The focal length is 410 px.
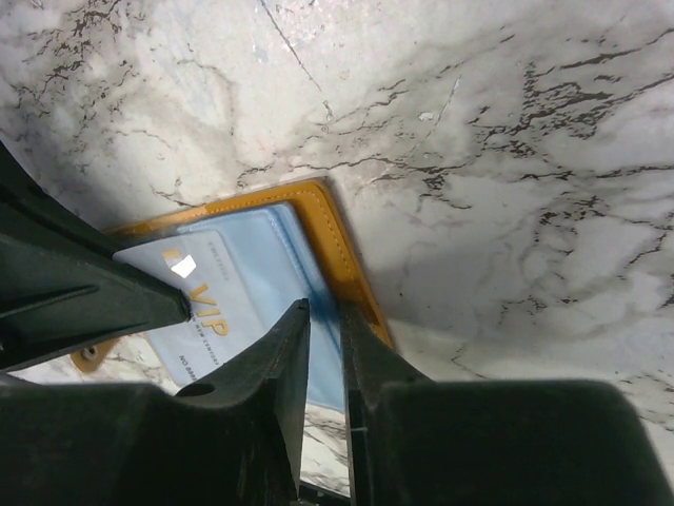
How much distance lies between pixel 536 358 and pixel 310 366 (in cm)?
8.8

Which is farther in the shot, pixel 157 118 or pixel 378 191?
pixel 157 118

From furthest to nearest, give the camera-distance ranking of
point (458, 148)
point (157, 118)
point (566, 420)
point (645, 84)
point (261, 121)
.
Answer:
point (157, 118)
point (261, 121)
point (458, 148)
point (645, 84)
point (566, 420)

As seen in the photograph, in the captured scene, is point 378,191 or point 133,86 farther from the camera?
point 133,86

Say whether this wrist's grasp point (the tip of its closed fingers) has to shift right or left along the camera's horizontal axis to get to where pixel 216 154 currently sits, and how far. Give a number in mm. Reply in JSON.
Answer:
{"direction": "left", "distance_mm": 38}

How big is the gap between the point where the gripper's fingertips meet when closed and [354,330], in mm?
39

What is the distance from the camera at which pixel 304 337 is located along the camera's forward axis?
128 millimetres

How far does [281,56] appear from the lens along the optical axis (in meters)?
0.116

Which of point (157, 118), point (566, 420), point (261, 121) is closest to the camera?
point (566, 420)

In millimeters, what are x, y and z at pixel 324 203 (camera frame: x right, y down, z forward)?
(-5, -17, 132)

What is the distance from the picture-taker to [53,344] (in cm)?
17.2

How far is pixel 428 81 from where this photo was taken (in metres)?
0.101

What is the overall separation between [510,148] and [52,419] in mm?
102

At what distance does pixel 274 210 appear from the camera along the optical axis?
140 millimetres

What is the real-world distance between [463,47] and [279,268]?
0.093 meters

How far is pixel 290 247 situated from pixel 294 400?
58 mm

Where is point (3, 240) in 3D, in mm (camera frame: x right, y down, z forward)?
(-125, -6, 151)

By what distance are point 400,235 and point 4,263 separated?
15.3 cm

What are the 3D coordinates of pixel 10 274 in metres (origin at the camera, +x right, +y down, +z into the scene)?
(-0.131, 0.007, 0.162)

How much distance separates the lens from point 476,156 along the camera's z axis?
0.346 feet

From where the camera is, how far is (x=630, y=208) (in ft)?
0.312

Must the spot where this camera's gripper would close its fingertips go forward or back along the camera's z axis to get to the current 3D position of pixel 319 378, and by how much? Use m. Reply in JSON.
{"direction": "forward", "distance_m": 0.028}

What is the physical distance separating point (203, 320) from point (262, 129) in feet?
0.323

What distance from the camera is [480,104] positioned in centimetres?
9.9

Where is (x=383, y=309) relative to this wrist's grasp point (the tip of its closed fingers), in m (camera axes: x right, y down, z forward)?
(0.021, 0.000, 0.000)

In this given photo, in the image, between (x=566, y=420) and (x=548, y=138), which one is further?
(x=548, y=138)

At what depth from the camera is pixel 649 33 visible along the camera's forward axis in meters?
0.078
